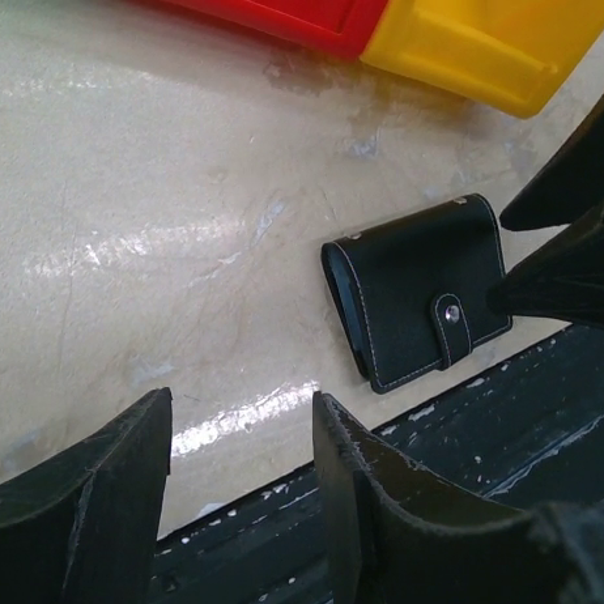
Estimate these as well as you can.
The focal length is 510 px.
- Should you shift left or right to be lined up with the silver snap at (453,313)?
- Right.
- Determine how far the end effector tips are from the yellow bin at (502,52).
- ~0.225m.
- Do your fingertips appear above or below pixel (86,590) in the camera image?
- Above.
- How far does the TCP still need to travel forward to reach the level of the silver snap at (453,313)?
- ~0.093m.
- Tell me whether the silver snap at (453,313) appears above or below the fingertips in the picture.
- Above.
